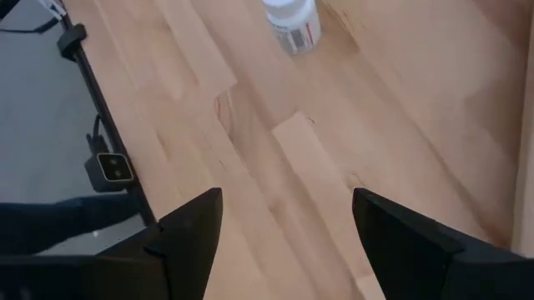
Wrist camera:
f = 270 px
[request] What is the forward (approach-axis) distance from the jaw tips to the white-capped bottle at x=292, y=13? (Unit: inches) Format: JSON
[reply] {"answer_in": 7.3}
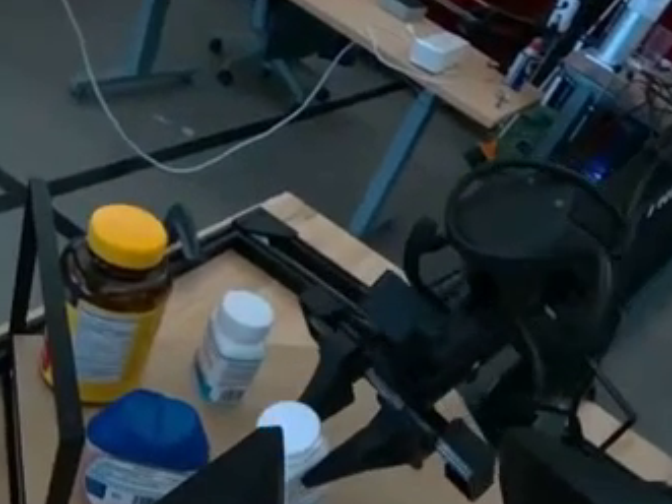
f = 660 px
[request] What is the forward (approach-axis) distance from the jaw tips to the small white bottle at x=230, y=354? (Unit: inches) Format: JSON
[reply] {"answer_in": 13.8}
